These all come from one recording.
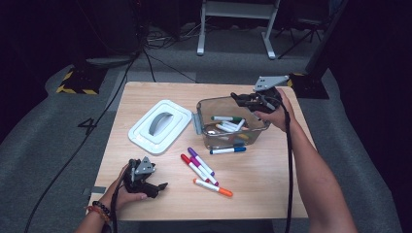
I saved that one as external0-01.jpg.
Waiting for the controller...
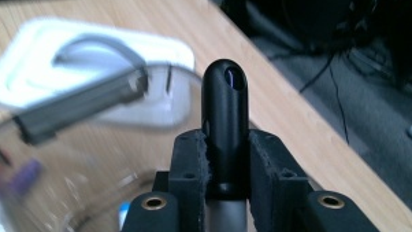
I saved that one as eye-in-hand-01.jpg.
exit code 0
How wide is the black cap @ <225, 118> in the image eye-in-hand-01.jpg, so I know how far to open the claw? 1.8 cm.
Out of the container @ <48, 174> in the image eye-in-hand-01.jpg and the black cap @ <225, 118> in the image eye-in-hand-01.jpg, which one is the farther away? The container.
